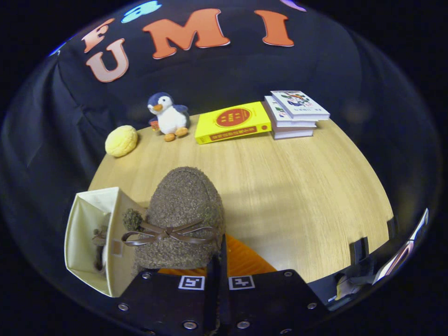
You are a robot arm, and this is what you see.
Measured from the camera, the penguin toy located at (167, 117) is 0.545 metres away.
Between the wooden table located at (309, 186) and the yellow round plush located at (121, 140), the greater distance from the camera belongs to the yellow round plush.
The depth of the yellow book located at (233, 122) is 0.514 metres.
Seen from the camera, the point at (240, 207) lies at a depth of 0.354 metres.
